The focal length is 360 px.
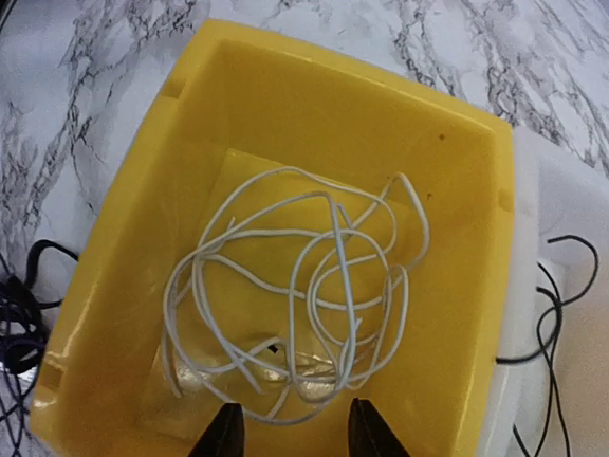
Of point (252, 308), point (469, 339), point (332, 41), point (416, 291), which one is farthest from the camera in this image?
point (332, 41)

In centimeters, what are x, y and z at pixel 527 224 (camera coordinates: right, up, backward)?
(7.4, 0.1, -10.6)

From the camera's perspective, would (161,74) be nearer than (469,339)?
No

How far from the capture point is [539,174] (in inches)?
4.83

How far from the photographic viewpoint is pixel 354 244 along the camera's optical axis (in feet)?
0.569

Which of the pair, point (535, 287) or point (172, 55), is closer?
point (535, 287)

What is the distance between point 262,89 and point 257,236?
68 mm

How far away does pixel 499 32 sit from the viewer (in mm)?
253

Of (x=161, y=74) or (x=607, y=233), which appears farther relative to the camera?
(x=161, y=74)

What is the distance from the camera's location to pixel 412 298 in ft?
0.454

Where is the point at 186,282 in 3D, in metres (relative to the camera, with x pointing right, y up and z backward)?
(-0.052, -0.024, -0.153)

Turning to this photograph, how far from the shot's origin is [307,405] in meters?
0.149

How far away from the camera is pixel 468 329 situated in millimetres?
99

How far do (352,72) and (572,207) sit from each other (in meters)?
0.114

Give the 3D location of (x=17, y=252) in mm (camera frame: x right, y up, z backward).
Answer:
(-151, -12, -150)

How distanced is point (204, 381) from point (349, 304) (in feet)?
0.229

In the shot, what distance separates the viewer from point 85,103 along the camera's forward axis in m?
0.179

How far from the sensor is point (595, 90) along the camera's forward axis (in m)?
0.262

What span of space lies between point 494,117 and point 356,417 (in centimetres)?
11.0

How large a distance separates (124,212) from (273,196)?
94 millimetres

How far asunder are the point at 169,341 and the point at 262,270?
0.173 ft

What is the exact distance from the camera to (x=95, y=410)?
0.296ft

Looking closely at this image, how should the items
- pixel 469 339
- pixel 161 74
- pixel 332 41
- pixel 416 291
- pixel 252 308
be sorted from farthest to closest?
pixel 332 41
pixel 161 74
pixel 252 308
pixel 416 291
pixel 469 339
